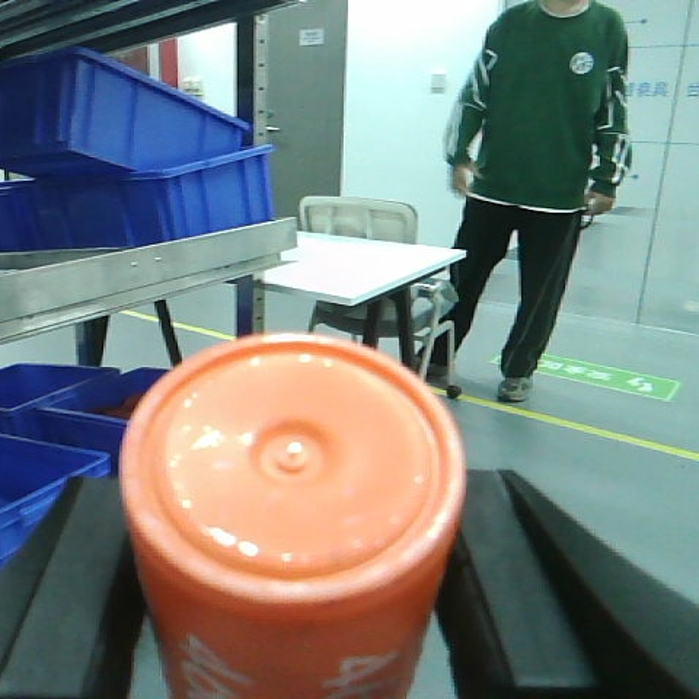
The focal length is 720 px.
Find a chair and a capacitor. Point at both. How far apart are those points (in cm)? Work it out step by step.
Chair: at (357, 219), depth ≈ 286.7 cm
Capacitor: at (294, 482), depth ≈ 8.7 cm
Difference in the image plane ≈ 53.0 cm
Depth difference = 286.7 - 8.7 = 278.0 cm
Distance = √(difference in the image plane² + depth difference²) = √(53.0² + 278.0²) = 283.0 cm
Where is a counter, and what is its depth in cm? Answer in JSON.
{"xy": [361, 265], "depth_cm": 238.4}
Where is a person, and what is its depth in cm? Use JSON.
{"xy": [543, 162], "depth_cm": 292.2}
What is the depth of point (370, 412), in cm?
9.4
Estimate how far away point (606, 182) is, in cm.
296.7
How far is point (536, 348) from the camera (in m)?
3.283
